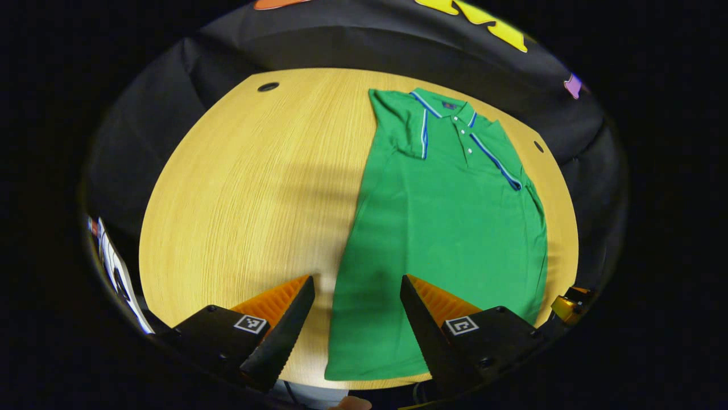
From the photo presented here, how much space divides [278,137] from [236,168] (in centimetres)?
8.1

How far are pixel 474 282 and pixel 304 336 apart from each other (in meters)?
0.200

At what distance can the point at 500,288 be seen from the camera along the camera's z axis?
16.9cm

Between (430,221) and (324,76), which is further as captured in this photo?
(324,76)

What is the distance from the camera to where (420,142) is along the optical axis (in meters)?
0.247

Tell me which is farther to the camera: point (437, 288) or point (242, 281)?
point (242, 281)

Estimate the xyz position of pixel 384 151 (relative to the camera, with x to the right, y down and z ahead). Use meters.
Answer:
(0.029, -0.089, 0.237)

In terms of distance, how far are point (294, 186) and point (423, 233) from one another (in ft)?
0.518

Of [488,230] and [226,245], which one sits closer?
[226,245]

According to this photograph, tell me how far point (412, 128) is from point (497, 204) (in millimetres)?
192

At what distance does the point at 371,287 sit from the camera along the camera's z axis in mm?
162

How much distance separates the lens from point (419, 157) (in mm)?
238

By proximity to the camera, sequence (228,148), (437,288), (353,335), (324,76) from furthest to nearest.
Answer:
(324,76) → (228,148) → (353,335) → (437,288)

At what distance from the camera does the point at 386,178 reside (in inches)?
8.55

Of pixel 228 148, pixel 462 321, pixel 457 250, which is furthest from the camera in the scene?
pixel 228 148

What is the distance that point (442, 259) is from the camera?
0.592 feet

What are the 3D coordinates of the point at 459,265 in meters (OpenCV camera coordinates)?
(0.111, 0.073, 0.179)

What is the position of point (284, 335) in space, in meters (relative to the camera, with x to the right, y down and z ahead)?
(-0.043, 0.079, 0.070)

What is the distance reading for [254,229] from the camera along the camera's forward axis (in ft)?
0.561

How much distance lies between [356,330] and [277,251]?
0.394 feet

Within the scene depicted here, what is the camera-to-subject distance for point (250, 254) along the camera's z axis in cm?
16.0

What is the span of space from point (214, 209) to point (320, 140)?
0.180m

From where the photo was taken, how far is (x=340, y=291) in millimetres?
157
